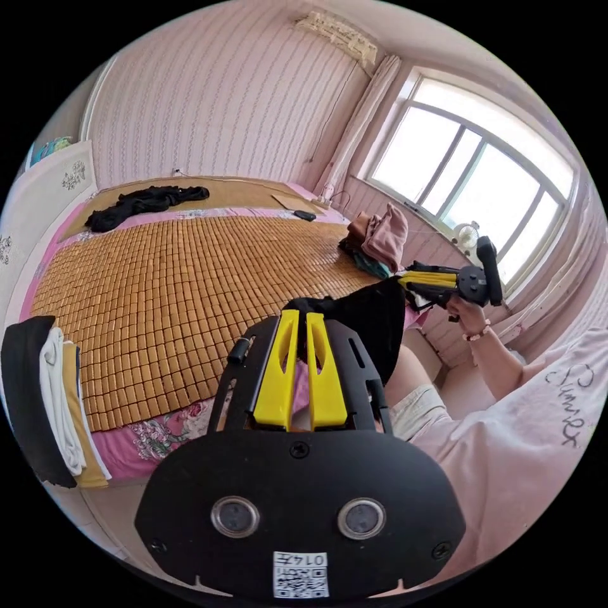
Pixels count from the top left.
What depth would a depth sensor at the camera report for the spot at pixel column 330, row 253?
Answer:
Around 108.2 cm
Measure how much further back the spot at pixel column 361, row 202 is relative to the spot at pixel column 225, row 200.
Answer:
Around 102.8 cm
Guess how far the spot at pixel column 303, row 235 is from the lens.
Answer:
Around 111.9 cm
distance from camera to the spot at pixel column 330, row 217?
Answer:
Around 160.9 cm
